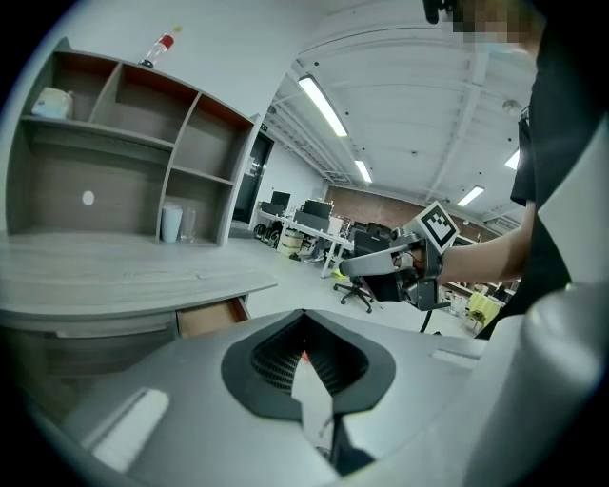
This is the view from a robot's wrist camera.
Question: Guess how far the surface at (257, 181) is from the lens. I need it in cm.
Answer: 355.5 centimetres.

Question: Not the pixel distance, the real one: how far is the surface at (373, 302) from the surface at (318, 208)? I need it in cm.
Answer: 193.0 centimetres.

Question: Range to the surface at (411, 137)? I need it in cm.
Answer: 185.7 centimetres.

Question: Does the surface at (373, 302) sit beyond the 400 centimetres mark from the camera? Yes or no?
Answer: No.

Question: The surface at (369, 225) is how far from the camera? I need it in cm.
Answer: 163.2 centimetres.

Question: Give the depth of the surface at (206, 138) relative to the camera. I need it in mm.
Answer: 471 millimetres.

